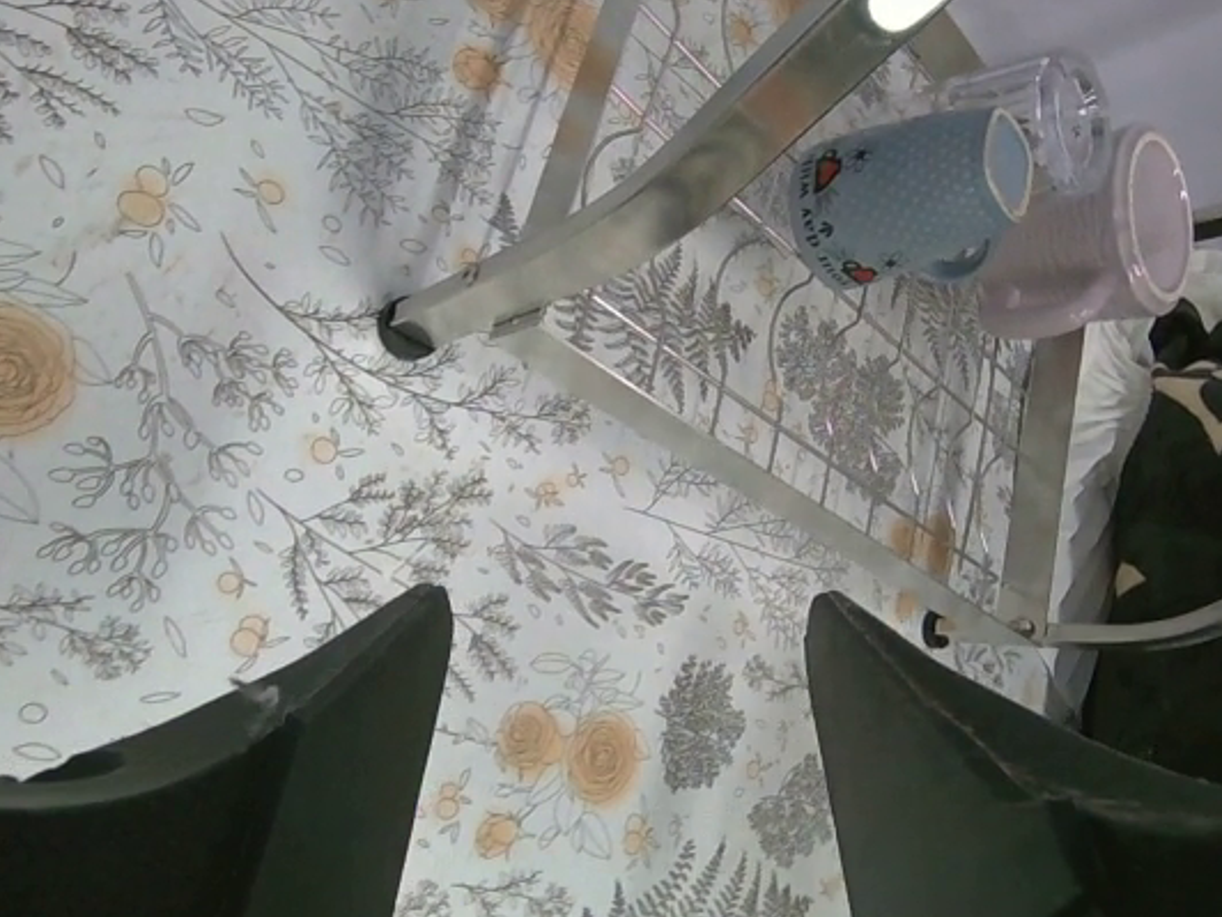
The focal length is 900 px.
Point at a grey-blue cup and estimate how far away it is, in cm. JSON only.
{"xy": [913, 198], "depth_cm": 36.6}
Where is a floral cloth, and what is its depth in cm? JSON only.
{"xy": [187, 148], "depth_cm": 28.5}
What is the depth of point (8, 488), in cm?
25.0
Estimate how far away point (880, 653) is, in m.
0.112
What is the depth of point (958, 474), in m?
0.588
